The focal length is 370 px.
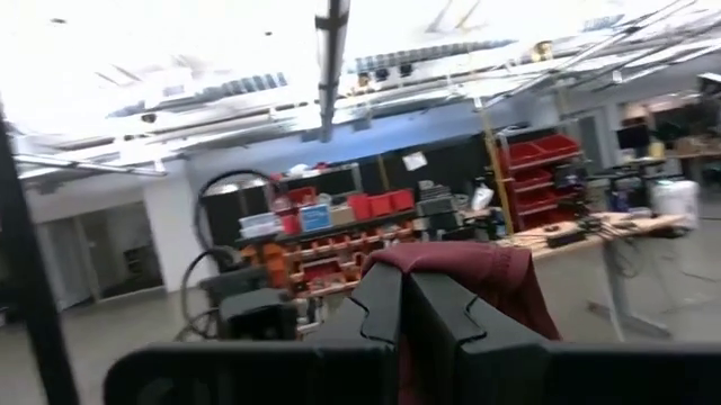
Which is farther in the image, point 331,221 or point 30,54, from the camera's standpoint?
point 30,54

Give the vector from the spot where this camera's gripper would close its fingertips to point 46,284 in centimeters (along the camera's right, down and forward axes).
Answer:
(-54.1, 11.4, 49.9)

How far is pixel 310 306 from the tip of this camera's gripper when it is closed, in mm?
2473

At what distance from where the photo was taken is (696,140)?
5185 mm

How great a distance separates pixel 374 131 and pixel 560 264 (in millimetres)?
3167

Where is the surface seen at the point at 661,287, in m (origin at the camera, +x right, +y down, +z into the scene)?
(2.787, 0.763, 3.357)

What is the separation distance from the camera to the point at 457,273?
0.302ft

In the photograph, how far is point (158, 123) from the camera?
4726 millimetres

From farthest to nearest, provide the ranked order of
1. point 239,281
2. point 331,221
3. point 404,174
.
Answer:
point 404,174 → point 331,221 → point 239,281

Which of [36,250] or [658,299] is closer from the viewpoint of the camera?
[36,250]

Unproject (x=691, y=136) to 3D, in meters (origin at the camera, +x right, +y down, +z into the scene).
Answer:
(4.722, -0.987, 5.185)

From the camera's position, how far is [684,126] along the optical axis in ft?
17.03

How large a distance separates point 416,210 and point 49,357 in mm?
2072

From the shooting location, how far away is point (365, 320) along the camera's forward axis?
65 millimetres

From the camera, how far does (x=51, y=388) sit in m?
0.60

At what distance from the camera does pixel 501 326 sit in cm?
6.3

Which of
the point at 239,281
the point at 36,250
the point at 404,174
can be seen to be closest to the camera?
the point at 239,281

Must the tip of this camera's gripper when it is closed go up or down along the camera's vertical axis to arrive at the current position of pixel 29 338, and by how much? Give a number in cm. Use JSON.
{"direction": "down", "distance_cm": 19.9}

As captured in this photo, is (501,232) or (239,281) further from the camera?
(501,232)

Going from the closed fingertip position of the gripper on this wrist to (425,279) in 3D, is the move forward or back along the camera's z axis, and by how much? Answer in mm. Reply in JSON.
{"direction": "back", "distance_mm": 24}

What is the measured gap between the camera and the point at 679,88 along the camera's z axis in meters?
5.42

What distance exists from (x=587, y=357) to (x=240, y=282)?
0.34 m

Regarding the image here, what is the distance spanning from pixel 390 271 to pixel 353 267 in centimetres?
239.3

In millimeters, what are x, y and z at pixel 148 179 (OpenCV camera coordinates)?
(-3194, -389, 5429)

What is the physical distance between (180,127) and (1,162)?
184.47 inches

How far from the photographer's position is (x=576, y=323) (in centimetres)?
306.3

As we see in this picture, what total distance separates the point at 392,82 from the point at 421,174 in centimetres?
141.5
